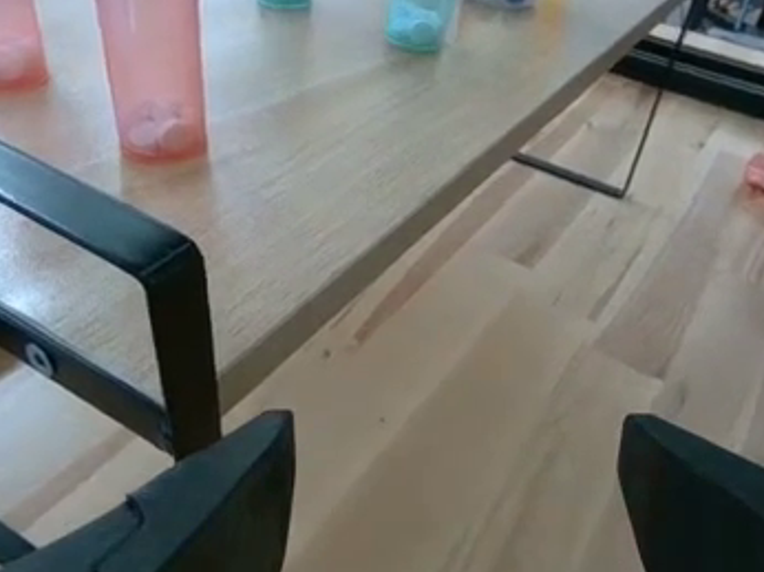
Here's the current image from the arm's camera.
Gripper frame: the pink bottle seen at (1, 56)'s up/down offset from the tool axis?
Up 5.8 cm
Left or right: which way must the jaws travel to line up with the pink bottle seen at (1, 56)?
Left
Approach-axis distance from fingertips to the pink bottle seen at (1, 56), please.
12.0 cm
